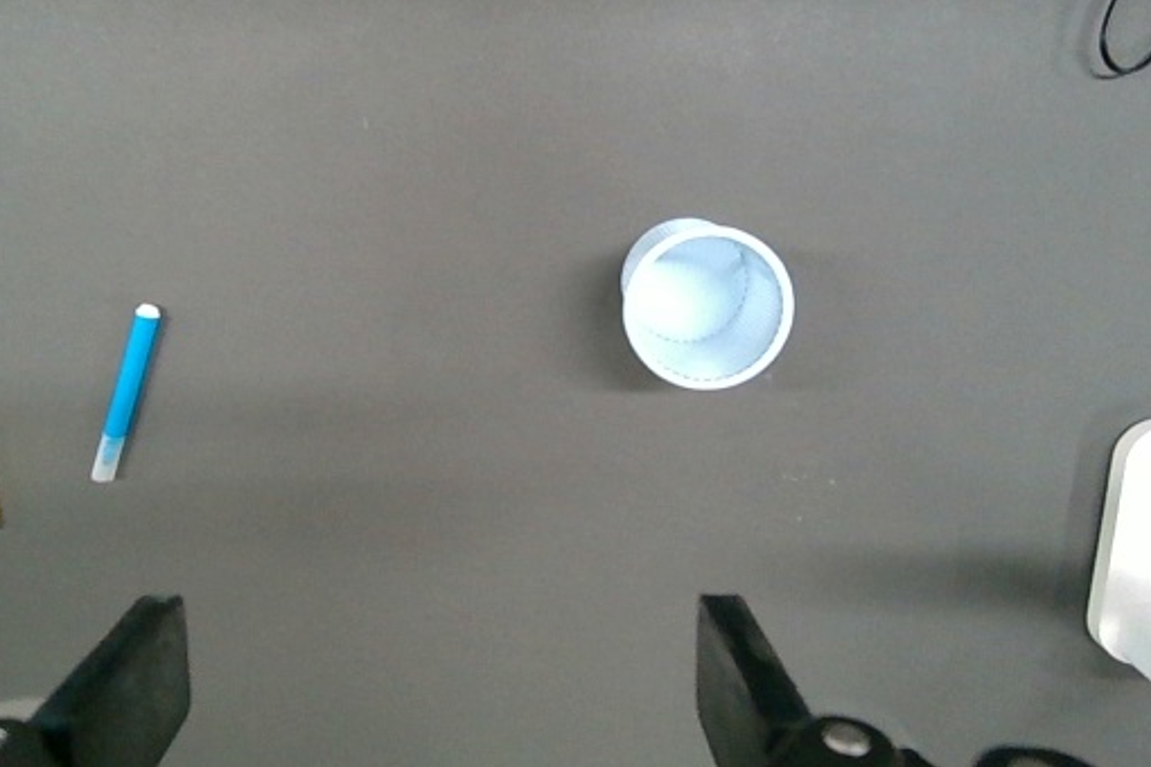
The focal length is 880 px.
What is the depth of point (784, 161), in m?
0.548
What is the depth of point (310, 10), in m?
0.551
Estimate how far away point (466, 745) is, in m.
0.643
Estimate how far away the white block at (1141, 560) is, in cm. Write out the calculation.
Real size ≈ 15.8 cm
Opposite edges: (1141, 422), (1141, 673)
Size in pixels = 673 - 422 = 251 px
Depth = focal length × real size / size in pixels = 880 × 15.8 / 251 = 55.4 cm
